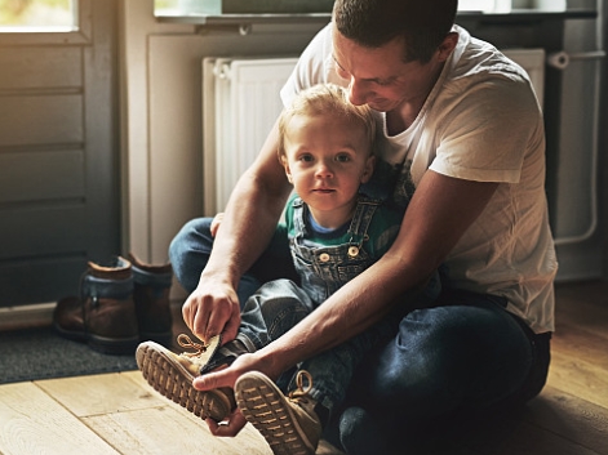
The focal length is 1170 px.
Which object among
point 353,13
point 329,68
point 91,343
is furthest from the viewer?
point 91,343

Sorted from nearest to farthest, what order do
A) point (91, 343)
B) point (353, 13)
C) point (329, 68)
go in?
1. point (353, 13)
2. point (329, 68)
3. point (91, 343)

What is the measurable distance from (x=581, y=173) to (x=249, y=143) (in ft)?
3.37

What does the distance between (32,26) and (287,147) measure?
100 centimetres

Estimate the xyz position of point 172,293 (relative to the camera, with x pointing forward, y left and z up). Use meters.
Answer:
(2.97, 0.34, -0.17)

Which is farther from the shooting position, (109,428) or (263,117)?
(263,117)

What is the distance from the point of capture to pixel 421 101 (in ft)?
6.65

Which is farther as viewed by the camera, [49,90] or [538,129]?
[49,90]

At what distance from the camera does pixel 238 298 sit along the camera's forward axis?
6.62 feet

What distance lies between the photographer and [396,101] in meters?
1.93

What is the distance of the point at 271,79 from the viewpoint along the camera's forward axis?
9.23 feet

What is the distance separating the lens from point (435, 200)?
1890 millimetres

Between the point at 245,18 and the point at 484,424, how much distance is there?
1199mm

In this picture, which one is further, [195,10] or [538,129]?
[195,10]

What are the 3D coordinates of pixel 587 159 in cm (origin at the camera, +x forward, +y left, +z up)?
(328, -79, 19)

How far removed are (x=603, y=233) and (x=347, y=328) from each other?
1.54 m

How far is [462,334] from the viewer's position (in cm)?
188

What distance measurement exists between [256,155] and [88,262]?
1.57 feet

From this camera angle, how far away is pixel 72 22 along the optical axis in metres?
2.79

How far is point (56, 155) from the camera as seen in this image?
279 centimetres

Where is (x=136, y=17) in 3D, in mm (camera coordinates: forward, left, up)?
(2783, 401, 503)

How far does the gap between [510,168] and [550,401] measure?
22.8 inches

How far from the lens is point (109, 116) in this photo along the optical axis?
2.85 meters
